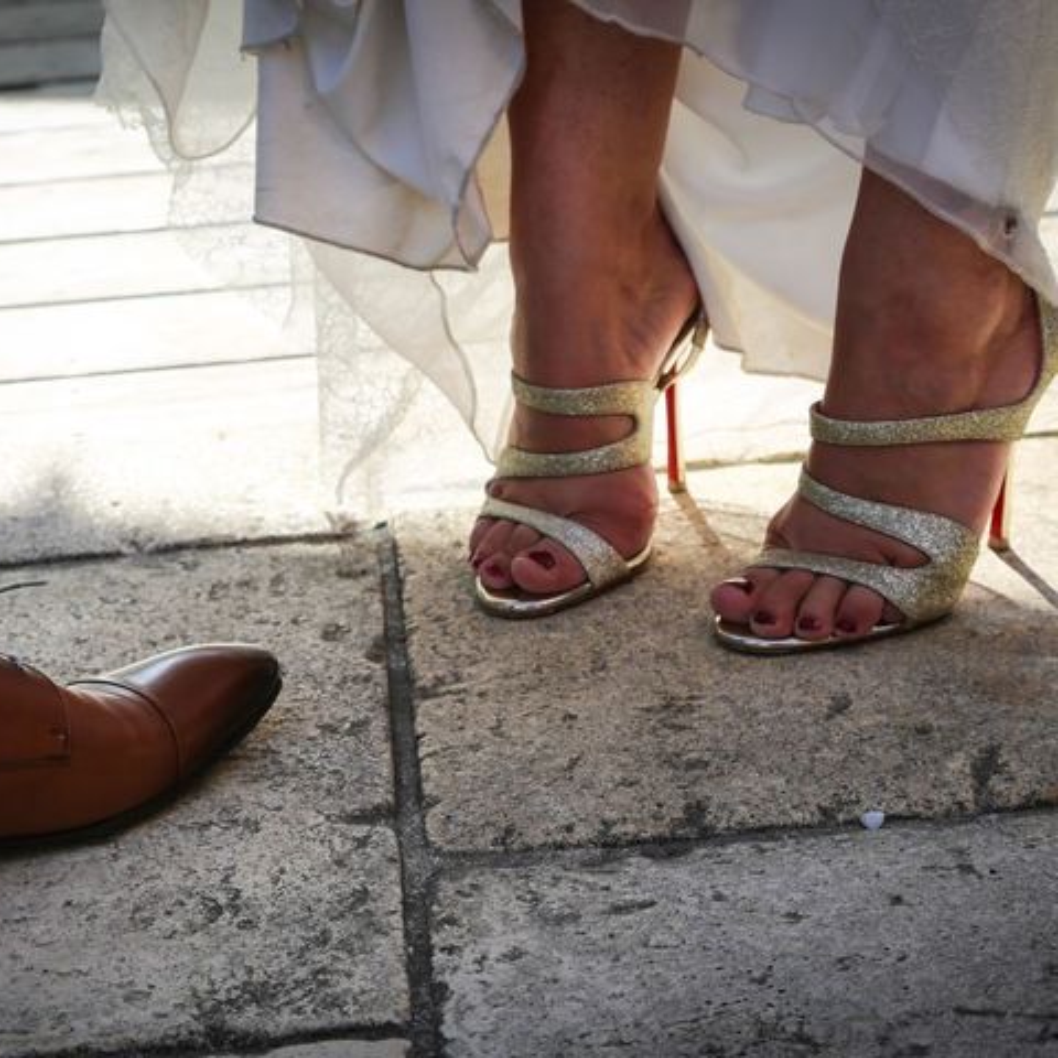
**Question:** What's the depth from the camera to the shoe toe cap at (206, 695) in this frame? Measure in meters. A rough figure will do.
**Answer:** Approximately 1.29 meters.

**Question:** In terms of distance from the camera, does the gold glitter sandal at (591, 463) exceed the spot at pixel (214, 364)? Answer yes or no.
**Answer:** no

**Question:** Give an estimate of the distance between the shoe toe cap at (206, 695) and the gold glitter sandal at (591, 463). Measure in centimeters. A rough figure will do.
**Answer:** My estimate is 25 centimeters.

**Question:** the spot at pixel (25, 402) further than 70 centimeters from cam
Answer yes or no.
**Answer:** yes

